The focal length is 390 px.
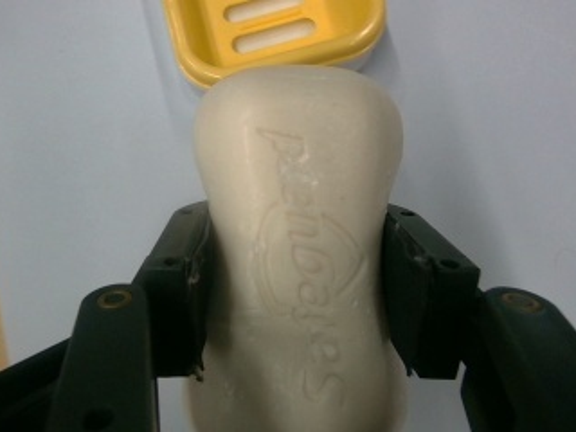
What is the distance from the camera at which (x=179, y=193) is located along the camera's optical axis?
0.639 ft

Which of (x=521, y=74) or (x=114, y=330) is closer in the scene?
(x=114, y=330)

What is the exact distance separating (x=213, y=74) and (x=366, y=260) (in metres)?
0.119

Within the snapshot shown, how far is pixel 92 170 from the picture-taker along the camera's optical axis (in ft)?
0.636

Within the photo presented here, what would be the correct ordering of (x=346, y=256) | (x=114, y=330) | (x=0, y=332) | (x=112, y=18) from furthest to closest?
(x=112, y=18) > (x=0, y=332) > (x=346, y=256) > (x=114, y=330)

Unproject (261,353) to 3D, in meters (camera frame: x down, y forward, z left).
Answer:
(0.025, 0.071, 0.005)

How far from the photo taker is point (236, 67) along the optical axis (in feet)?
0.566

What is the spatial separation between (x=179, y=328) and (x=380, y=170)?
48 millimetres

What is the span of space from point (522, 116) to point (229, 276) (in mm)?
197

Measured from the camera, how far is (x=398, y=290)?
0.254ft

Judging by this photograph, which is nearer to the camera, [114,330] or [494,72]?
[114,330]

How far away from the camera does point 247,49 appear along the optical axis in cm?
19.2

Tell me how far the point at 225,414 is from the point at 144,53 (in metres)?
0.190

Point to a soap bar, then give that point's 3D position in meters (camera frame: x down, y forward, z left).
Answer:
(299, 243), at (0.005, 0.072, -0.002)

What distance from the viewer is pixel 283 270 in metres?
0.071

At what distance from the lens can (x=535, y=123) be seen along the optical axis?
0.683 ft

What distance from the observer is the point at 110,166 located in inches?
7.65

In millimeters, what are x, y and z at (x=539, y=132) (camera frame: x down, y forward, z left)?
(-42, 208, -126)
